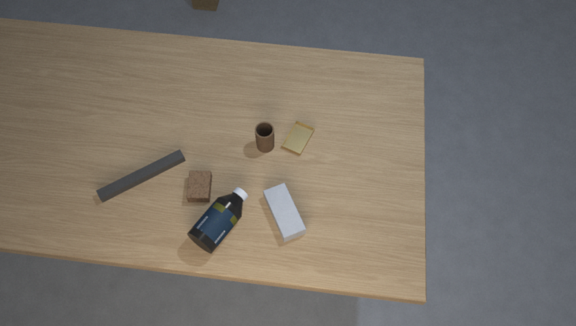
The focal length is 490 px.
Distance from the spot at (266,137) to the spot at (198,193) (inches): 7.0in
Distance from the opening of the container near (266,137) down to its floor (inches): 2.2in
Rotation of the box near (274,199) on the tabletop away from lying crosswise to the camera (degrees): 67°
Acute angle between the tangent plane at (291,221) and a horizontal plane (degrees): 0°
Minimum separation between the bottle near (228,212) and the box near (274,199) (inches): 1.3in
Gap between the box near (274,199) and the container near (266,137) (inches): 3.6in
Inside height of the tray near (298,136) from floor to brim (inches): 0.3in
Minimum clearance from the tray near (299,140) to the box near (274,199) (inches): 3.3in
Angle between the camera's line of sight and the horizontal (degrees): 61°
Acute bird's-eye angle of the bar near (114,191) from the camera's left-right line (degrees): 31°
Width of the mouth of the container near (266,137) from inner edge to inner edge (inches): 1.3in
